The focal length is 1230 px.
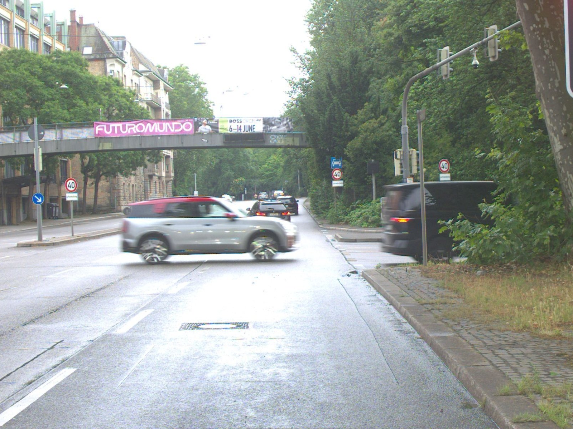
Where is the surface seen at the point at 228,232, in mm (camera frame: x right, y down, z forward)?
(-1414, 438, 30020)

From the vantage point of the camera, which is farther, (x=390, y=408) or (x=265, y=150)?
(x=265, y=150)

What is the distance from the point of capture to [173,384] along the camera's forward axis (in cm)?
1031

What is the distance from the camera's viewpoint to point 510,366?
10157mm

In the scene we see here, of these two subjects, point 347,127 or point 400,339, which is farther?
point 347,127

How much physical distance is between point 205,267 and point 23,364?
16.1 metres

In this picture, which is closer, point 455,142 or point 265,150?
point 455,142

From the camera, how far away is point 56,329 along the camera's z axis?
14.6m

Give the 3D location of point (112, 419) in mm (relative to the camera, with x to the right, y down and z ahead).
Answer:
(-1207, 1418, 8521)

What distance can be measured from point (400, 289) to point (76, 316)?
529 centimetres

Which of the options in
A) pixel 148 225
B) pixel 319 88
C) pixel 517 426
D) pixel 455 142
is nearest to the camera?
pixel 517 426

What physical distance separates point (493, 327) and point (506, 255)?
976cm

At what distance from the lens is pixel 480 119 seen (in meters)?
64.7

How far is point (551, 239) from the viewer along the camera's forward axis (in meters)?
20.9

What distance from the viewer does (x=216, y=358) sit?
11746mm

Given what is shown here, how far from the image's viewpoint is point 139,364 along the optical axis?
37.9 ft

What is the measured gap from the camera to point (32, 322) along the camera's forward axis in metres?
15.6

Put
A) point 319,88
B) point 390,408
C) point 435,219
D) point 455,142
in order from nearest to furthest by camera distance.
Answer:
point 390,408 < point 435,219 < point 455,142 < point 319,88

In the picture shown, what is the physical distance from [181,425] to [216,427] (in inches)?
10.1

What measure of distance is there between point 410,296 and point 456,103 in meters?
40.4

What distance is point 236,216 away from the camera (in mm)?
30283

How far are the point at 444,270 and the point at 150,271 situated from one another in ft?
23.7

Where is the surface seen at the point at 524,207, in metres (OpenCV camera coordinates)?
(4.50, -0.13, 23.20)
